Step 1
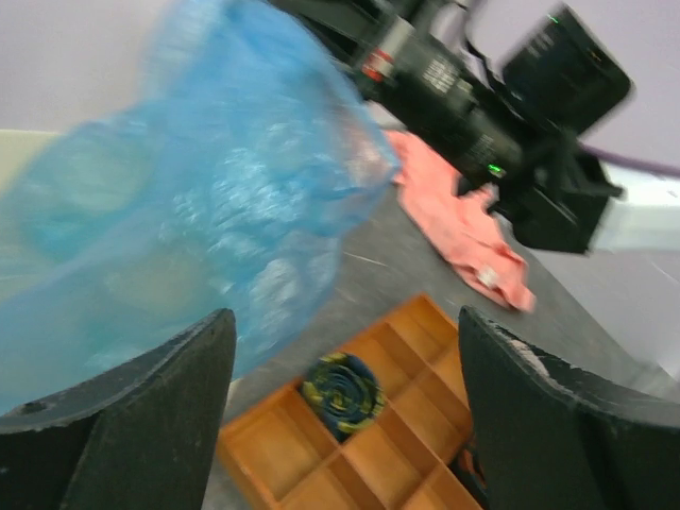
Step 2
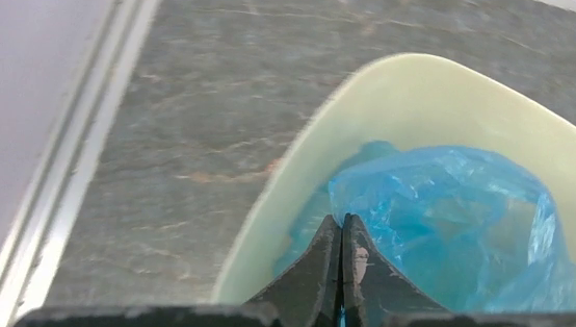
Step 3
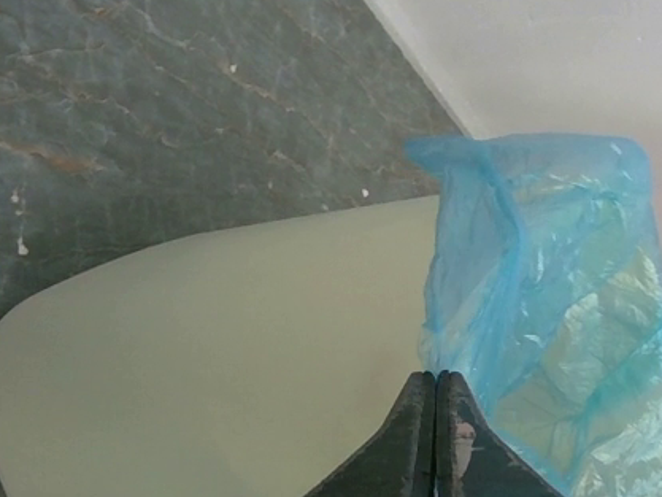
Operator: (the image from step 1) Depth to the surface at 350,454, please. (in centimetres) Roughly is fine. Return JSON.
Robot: {"answer_cm": 50}
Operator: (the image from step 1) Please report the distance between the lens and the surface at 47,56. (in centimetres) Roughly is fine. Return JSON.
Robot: {"answer_cm": 59}
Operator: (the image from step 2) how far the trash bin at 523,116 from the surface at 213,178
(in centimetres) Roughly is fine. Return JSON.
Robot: {"answer_cm": 33}
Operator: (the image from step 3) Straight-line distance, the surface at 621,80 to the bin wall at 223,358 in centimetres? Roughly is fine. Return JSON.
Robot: {"answer_cm": 54}
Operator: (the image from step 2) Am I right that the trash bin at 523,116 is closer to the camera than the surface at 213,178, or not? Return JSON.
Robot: {"answer": true}
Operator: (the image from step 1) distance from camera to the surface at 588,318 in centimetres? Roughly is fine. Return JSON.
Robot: {"answer_cm": 83}
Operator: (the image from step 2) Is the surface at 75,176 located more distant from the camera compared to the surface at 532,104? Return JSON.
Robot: {"answer": true}
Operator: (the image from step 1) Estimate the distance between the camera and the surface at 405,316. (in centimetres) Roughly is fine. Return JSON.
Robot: {"answer_cm": 65}
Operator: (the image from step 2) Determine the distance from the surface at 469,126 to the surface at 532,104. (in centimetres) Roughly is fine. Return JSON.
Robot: {"answer_cm": 4}
